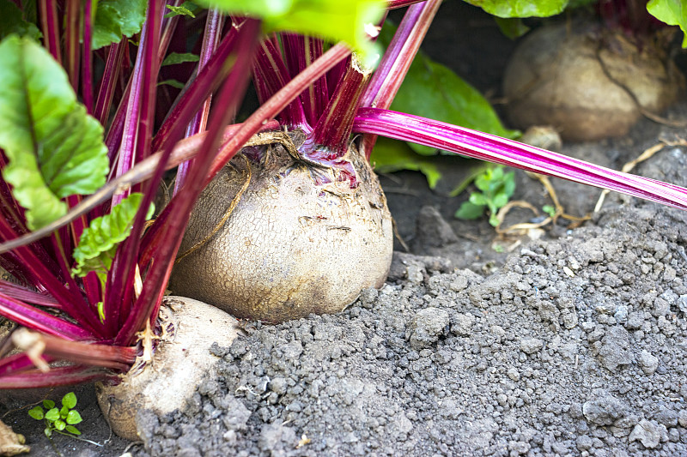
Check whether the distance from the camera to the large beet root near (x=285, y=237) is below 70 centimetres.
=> yes
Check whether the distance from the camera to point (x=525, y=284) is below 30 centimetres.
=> no
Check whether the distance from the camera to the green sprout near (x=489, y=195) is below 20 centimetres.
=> no
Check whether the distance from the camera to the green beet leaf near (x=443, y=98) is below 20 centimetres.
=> no
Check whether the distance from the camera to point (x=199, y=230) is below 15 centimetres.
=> no
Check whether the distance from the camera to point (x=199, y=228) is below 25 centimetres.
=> no
